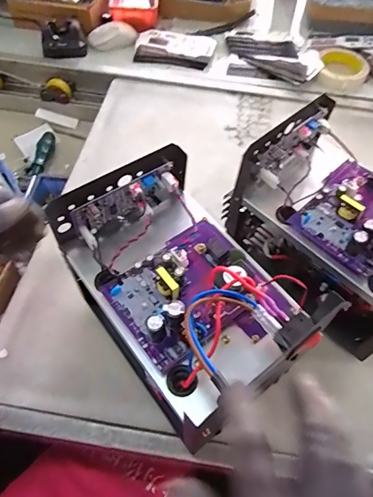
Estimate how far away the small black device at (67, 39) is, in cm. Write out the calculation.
Edge pixels: (41, 39), (85, 39)
Physical size ≈ 8.9 cm
Size in pixels = 85 - 41 = 44 px
Focal length ≈ 390 px
Distance = focal length · physical size / size in pixels = 390 · 8.9 / 44 = 78.9 cm
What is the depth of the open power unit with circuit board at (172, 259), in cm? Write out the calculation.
Edge pixels: (85, 182), (268, 388)
Physical size ≈ 26.0 cm
Size in pixels = √((268 - 85)² + (388 - 182)²) = 276 px
Distance = focal length · physical size / size in pixels = 390 · 26.0 / 276 = 36.7 cm
